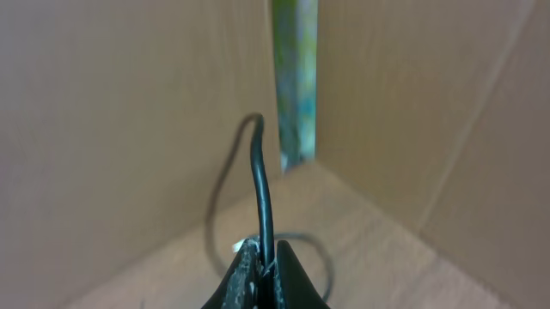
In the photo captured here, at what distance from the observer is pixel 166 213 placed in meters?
0.38

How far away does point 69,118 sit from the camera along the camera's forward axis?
260 millimetres

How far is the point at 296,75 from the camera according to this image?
40.6 centimetres

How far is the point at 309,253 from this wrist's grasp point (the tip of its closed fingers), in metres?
0.31

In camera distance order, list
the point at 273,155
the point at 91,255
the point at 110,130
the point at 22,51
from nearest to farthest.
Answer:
the point at 22,51, the point at 110,130, the point at 91,255, the point at 273,155

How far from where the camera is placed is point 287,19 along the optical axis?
0.35m

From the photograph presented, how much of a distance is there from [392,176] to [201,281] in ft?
0.96

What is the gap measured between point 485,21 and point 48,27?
34.9 cm

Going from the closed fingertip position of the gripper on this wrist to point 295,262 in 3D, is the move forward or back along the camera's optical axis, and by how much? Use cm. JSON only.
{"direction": "back", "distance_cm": 1.9}

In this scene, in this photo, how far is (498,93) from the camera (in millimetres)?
232

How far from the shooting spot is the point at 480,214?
0.29 meters

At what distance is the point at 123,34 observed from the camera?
0.26 metres

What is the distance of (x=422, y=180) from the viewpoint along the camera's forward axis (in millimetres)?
337

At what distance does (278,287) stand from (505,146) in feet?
0.91

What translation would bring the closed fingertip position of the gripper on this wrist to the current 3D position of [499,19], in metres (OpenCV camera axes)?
(0.174, -0.137, 0.116)

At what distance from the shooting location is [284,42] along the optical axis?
0.37 m

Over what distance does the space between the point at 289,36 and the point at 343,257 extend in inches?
11.94

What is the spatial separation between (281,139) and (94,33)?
0.29 meters

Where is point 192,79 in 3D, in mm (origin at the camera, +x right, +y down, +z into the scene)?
(-90, -84, 316)

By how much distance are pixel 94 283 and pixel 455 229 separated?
18.23 inches

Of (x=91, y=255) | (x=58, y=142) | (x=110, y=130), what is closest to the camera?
(x=58, y=142)

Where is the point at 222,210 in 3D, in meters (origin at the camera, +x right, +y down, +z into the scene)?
(-0.081, 0.093, 0.449)

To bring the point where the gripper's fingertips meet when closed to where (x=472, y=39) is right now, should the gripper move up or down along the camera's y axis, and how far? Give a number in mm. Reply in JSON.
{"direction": "up", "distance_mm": 130}

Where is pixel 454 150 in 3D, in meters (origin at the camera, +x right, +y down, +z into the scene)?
(0.188, -0.003, 0.287)

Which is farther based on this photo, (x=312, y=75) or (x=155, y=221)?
(x=312, y=75)

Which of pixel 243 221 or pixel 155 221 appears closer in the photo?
pixel 155 221
